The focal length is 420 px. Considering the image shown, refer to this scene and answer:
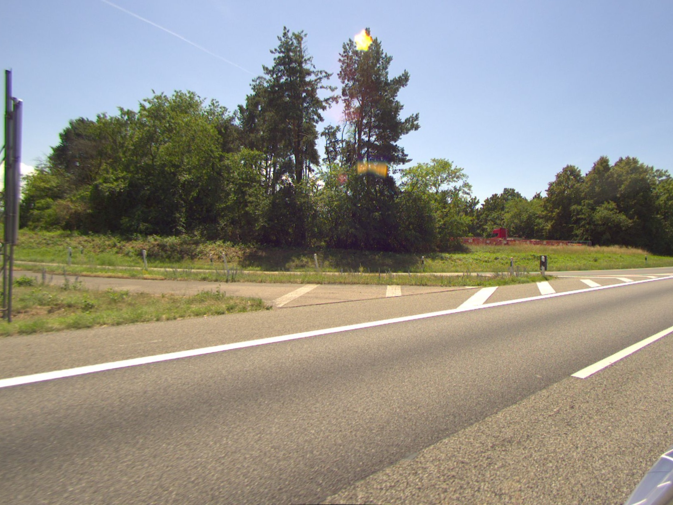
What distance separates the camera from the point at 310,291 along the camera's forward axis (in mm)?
12973

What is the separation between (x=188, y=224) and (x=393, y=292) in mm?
30067

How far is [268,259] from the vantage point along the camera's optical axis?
29.9 metres

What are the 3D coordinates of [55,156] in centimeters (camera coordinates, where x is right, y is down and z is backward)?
(-3719, -1219, -5542)

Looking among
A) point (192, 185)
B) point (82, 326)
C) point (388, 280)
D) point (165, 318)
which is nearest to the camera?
point (82, 326)

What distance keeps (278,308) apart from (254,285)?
16.2 ft

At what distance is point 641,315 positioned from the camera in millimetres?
9150

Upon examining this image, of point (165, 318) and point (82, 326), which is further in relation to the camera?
point (165, 318)

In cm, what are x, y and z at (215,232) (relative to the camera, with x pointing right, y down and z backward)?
(-1039, -161, -3589)

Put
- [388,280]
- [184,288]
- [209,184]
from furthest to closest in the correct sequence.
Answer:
[209,184], [388,280], [184,288]

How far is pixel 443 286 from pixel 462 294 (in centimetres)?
220

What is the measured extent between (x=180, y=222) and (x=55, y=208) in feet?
35.1

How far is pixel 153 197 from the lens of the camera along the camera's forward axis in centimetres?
3865

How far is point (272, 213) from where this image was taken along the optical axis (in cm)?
3290

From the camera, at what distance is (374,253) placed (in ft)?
107

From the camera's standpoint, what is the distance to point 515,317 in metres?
8.69

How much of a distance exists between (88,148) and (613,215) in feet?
260

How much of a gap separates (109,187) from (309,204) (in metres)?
18.0

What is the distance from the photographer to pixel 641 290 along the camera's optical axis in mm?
14622

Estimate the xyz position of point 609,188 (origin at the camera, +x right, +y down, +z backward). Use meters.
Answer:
(49.90, -11.17, -75.81)

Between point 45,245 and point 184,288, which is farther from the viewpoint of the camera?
point 45,245

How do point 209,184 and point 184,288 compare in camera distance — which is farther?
point 209,184

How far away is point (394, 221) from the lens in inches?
1332
